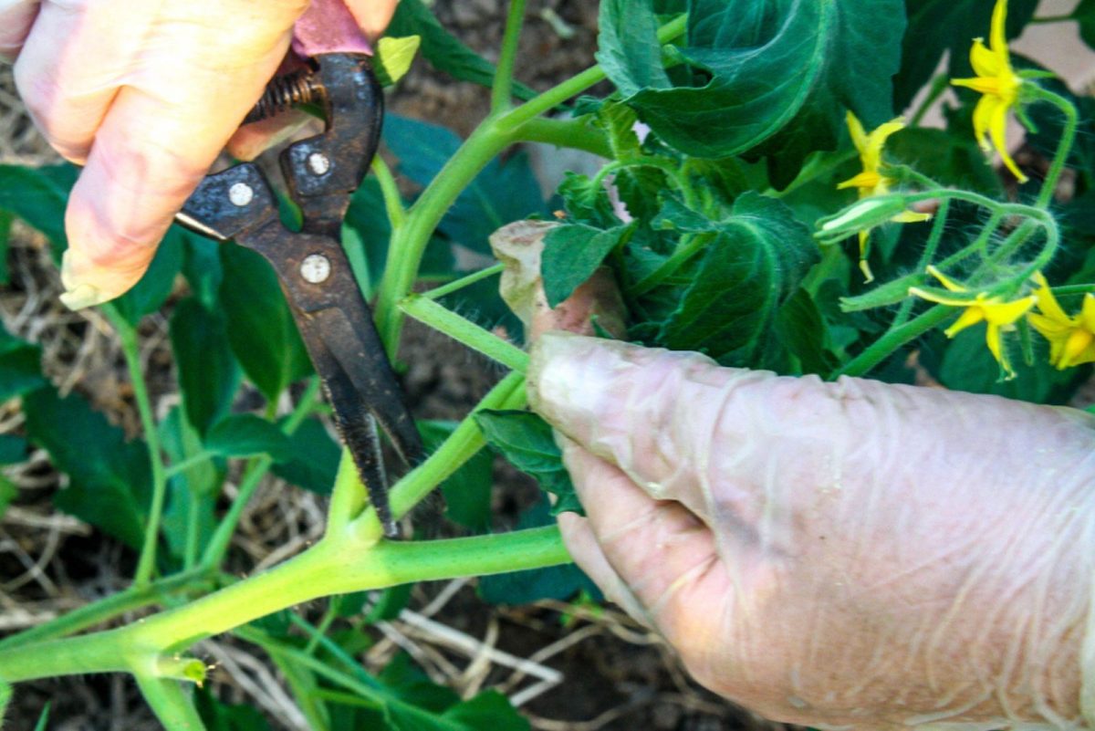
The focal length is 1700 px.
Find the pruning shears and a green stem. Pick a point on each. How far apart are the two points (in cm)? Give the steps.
Pruning shears: pixel (321, 253), depth ≈ 44.0 cm
Green stem: pixel (461, 180), depth ≈ 45.4 cm
Difference in the image plane ≈ 4.1 cm
Depth difference = 45.4 − 44.0 = 1.4 cm
Straight-line distance = √(difference in the image plane² + depth difference²) = √(4.1² + 1.4²) = 4.3 cm
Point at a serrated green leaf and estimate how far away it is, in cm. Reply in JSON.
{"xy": [743, 285], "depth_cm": 38.5}
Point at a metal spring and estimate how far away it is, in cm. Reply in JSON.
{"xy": [286, 94], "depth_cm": 43.3}
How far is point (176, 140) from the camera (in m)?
0.405
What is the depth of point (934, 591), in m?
0.369
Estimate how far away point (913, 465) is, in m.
0.368
